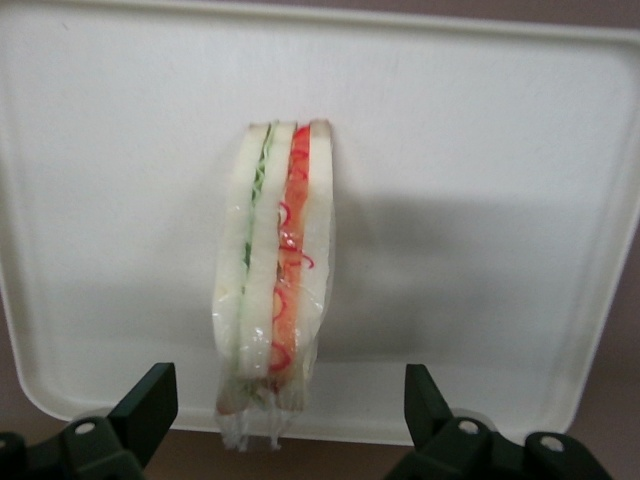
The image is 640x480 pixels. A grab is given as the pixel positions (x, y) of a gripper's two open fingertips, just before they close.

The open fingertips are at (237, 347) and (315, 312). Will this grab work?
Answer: No

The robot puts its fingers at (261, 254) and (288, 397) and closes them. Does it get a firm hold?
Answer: No

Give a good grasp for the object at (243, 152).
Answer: [[199, 282], [350, 289]]

